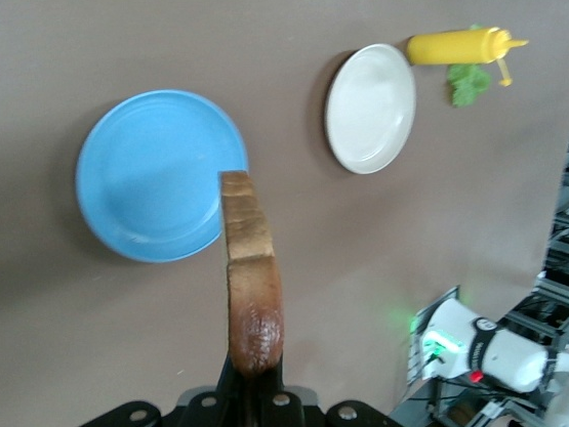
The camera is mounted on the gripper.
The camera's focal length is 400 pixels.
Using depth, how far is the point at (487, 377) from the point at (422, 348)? Straight line: 16.2 cm.
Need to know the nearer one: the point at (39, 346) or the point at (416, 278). That's the point at (39, 346).
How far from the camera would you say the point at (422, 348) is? That's 101.2 cm.
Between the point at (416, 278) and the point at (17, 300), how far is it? Approximately 77.9 cm.
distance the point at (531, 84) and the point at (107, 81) About 103.7 cm apart.
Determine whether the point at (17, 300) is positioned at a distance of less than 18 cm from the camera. No.
